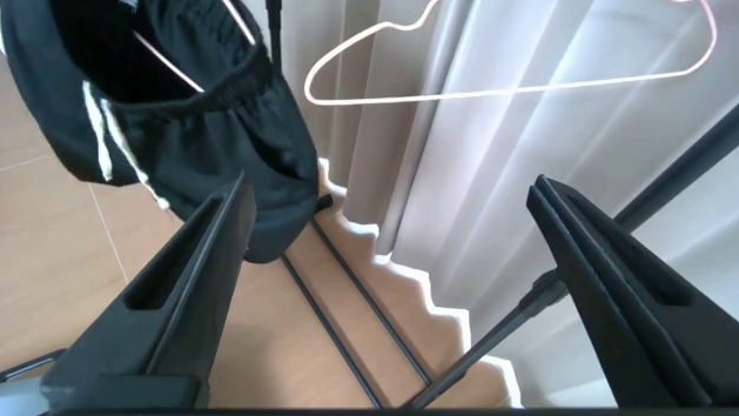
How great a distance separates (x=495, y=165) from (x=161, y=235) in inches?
41.33

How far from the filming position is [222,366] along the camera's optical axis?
3.294 ft

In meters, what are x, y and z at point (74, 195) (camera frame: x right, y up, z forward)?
(-0.995, 0.042, 1.253)

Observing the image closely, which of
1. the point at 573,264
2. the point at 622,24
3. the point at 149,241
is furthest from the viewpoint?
the point at 149,241

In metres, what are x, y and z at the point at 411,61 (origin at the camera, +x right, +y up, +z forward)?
(0.094, 0.322, 0.834)

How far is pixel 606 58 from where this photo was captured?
50.9cm

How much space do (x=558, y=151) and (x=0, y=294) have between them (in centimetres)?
143.3

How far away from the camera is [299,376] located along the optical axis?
3.322 ft

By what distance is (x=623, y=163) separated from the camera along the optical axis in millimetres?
555

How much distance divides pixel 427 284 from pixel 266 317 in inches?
19.80

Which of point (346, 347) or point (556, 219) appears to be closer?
point (556, 219)

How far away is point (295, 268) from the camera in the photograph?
1.20 meters

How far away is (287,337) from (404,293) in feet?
1.24

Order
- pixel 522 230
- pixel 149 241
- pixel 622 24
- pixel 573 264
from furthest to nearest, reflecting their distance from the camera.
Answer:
pixel 149 241 → pixel 522 230 → pixel 622 24 → pixel 573 264

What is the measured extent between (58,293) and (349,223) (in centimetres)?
88.1

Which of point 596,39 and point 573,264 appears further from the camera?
point 596,39

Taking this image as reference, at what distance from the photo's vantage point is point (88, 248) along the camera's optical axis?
1.15 metres

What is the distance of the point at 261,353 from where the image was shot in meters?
1.03

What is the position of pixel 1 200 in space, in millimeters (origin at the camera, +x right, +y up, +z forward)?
(-1191, 25, 1198)

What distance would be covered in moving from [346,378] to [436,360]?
0.26 metres

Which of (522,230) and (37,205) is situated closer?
(522,230)

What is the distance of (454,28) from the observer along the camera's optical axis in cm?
69.5

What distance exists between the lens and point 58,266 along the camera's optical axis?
1.10 m
